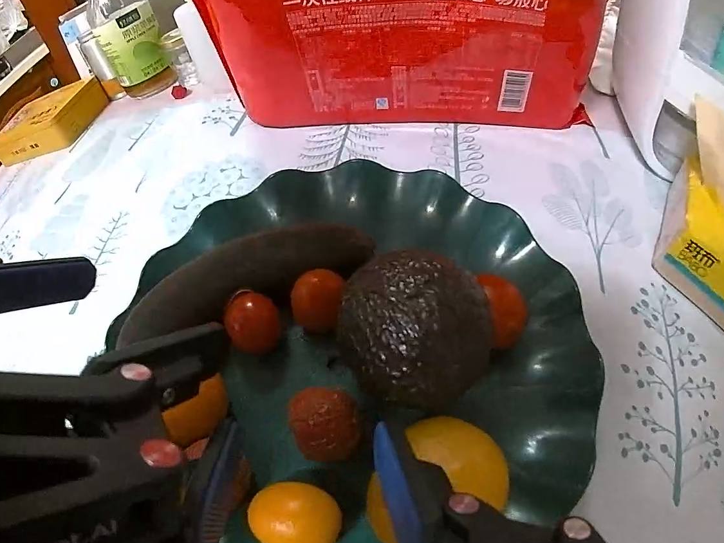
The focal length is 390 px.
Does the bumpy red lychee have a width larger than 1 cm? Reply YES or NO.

YES.

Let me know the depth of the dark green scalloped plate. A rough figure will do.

It's about 14 cm away.

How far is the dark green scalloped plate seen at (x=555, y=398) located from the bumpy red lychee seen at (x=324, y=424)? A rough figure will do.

It's about 10 cm.

